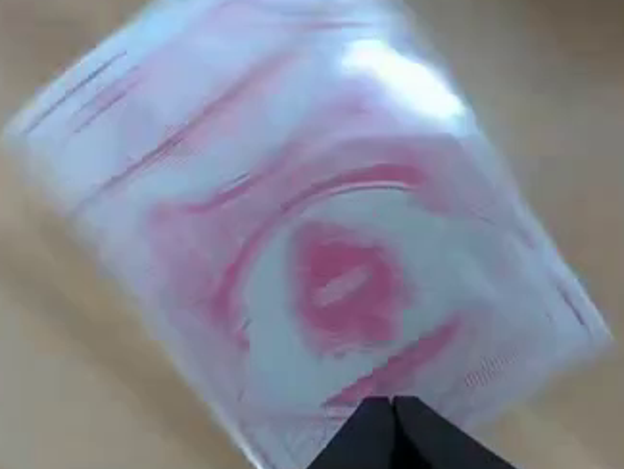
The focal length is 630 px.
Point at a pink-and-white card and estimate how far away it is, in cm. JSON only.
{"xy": [254, 147], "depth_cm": 12.0}
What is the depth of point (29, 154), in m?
0.13
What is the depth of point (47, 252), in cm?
13.2
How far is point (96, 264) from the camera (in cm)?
13.1
